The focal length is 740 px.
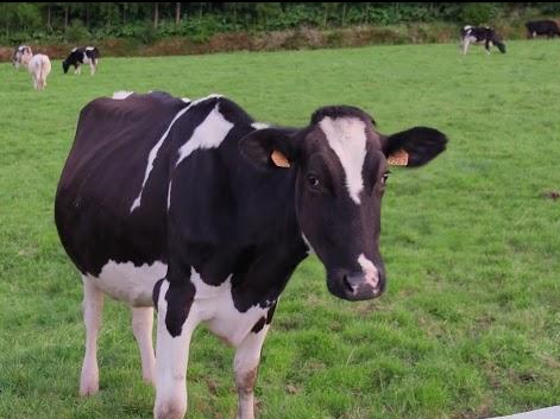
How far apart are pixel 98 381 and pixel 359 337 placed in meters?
2.15

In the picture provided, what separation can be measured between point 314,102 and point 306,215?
634 inches

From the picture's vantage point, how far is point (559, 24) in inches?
1794

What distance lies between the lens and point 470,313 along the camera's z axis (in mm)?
6596

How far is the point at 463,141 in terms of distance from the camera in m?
14.2

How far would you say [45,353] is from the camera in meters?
5.69

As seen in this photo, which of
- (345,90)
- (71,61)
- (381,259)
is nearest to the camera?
(381,259)

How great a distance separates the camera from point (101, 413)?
4.76 metres

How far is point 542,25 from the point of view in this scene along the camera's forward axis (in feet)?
143

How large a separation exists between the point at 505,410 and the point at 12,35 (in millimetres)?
46874

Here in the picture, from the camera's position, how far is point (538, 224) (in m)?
9.24

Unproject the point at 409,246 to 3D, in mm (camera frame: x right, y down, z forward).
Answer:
(1503, 429, 8696)

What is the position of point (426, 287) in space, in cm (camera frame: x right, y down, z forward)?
(142, 76, 729)

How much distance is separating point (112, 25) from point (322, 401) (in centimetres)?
4530

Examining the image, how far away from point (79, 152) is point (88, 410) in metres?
1.87

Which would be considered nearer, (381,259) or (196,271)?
(381,259)

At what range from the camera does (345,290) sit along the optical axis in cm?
300

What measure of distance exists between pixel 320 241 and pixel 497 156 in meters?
10.5

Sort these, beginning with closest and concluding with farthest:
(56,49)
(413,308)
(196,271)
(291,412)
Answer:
(196,271) < (291,412) < (413,308) < (56,49)

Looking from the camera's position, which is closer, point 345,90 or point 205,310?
point 205,310

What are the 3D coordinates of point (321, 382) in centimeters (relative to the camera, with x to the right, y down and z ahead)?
(29, 122, 522)

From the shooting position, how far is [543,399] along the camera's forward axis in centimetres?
510

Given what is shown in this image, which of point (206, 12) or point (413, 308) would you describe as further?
point (206, 12)
